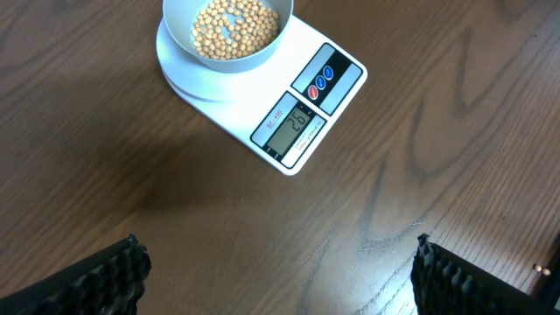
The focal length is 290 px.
Query: How far do the arm's fingertips sit from the scale near column 254, row 99, in cm?
Result: About 22.8 cm.
